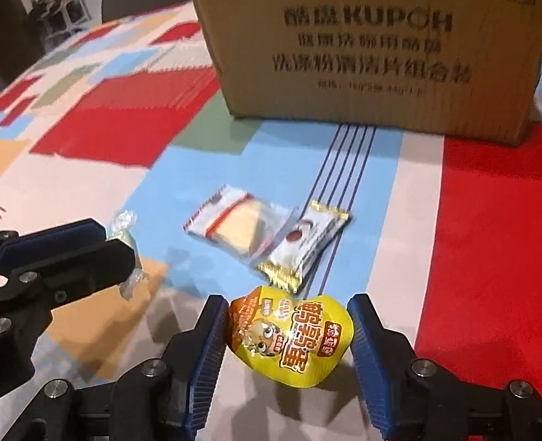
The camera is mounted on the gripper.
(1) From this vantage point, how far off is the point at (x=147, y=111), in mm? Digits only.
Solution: 337
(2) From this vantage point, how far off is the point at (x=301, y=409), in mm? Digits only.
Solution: 135
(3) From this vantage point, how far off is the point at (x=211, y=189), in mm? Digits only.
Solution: 234
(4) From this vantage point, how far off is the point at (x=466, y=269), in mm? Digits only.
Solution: 157
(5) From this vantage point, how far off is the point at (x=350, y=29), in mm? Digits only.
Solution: 179
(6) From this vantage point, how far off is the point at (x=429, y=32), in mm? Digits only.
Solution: 161
